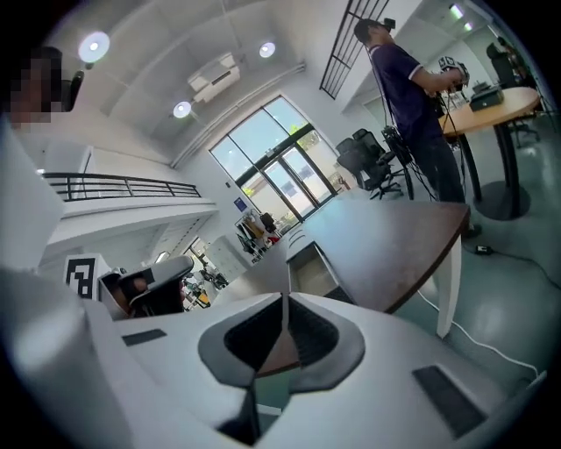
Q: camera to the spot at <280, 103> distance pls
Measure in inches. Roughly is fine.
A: 162
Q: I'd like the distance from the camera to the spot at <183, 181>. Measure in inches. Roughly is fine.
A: 160
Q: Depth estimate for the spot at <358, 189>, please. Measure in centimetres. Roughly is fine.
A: 335
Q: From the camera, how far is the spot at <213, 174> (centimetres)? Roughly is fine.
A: 431
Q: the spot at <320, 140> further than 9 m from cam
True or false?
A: false
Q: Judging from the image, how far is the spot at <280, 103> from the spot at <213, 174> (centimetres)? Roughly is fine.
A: 381
